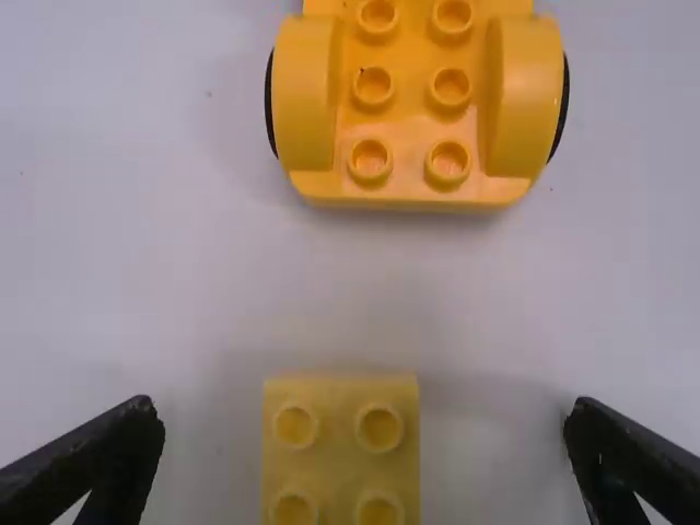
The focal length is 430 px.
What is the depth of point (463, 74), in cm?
8.7
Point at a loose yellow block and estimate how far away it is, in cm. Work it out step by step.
Location: (342, 459)
Opposite edges: (263, 449), (419, 449)
Apparent span = 419 - 263 = 156 px
Physical span ≈ 3.1 cm
Distance from the camera = focal length * physical span / apparent span = 430 * 3.1 / 156 = 8.5 cm
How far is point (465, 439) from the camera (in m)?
0.10
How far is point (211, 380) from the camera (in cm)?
10.7
